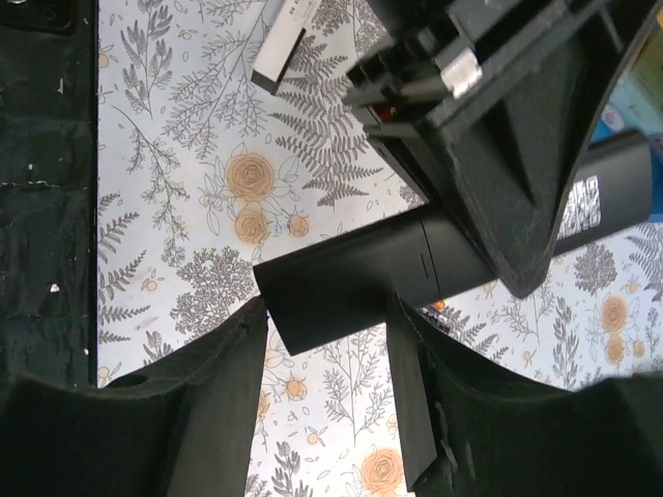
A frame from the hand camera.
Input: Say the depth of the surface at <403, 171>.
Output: About 0.156 m from the camera.
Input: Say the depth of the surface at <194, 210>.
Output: About 0.324 m from the camera.
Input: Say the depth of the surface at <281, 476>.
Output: About 0.345 m from the camera.
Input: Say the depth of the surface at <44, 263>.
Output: About 0.295 m from the camera.
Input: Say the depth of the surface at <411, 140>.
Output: About 0.116 m from the camera.
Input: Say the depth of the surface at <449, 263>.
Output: About 0.145 m from the camera.
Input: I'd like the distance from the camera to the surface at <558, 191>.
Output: Its depth is about 0.137 m.
